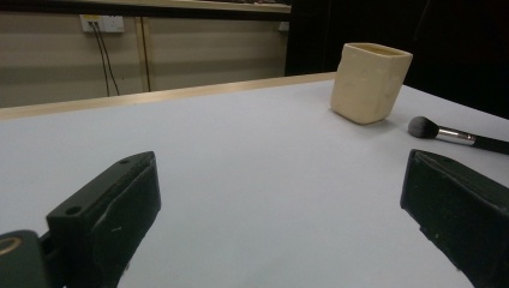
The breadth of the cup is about 9.5 centimetres.
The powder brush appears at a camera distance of 37.5 centimetres.
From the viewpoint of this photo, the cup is 36.8 centimetres away.
